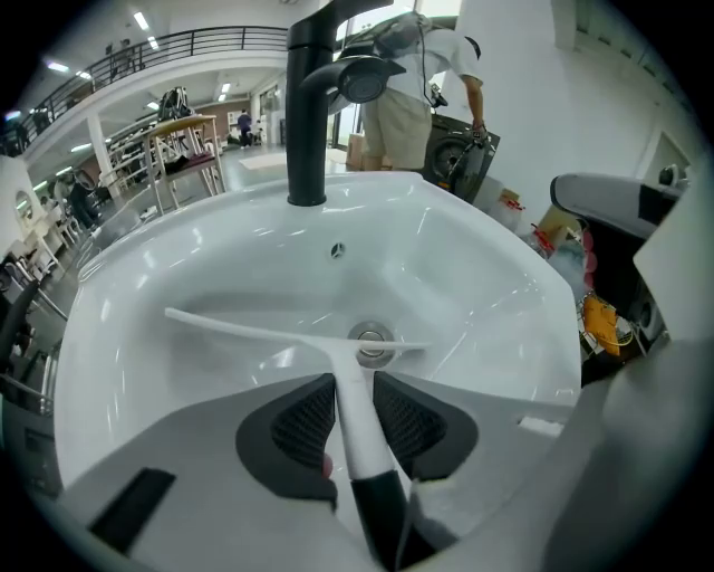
is the spot at pixel (431, 146) nearer to camera compared to the spot at pixel (330, 161)
Yes or no?
yes

Find the real distance, not the image one, between the spot at pixel (276, 172) and the spot at pixel (355, 135). (Unit: m)
roughly 1.21m

How far away does the spot at pixel (355, 135) sit from the point where this was shot in m?
roughly 1.88m

Of the spot at pixel (276, 172) and the spot at pixel (460, 182), is the latter farther from the camera? Yes or no?
no

Tell me the distance from the camera to the spot at pixel (344, 163). (Unit: m)
roughly 2.27m

Camera distance of the spot at pixel (350, 158) in m?
roughly 2.14m

